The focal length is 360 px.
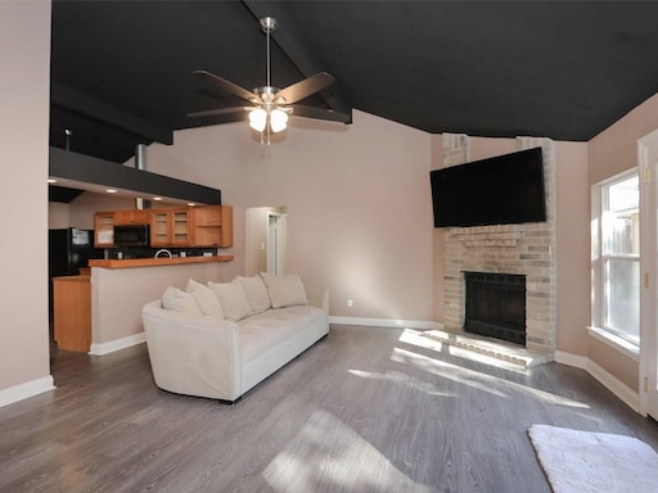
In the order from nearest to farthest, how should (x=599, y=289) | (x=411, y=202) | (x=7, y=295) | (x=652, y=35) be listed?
(x=652, y=35) → (x=7, y=295) → (x=599, y=289) → (x=411, y=202)

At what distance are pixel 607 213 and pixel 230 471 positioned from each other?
3.79 m

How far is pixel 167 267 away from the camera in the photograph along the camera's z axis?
495cm

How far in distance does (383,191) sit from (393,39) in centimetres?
255

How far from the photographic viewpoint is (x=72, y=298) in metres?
4.23

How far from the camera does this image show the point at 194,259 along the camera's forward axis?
17.7ft

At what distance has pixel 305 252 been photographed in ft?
19.4

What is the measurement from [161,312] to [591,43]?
3623 millimetres

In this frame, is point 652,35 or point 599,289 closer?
point 652,35

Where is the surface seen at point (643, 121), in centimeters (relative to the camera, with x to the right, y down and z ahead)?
(229, -92, 275)

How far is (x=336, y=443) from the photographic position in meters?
2.26

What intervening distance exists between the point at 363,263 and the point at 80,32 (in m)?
4.39

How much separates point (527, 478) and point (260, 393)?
6.37 feet

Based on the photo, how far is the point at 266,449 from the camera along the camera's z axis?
2172 mm

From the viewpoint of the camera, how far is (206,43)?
3825 millimetres

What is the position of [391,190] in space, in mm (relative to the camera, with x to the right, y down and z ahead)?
(924, -836, 5471)

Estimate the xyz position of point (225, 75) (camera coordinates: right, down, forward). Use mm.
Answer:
(-1309, -2162, 4525)

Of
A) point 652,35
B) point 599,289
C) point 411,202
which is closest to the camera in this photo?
point 652,35

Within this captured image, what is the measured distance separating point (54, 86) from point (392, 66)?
424 cm

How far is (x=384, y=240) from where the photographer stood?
5.51 metres

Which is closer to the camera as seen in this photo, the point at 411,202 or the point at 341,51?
the point at 341,51

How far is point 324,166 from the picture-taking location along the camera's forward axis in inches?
227

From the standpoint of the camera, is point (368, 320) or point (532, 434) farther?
point (368, 320)
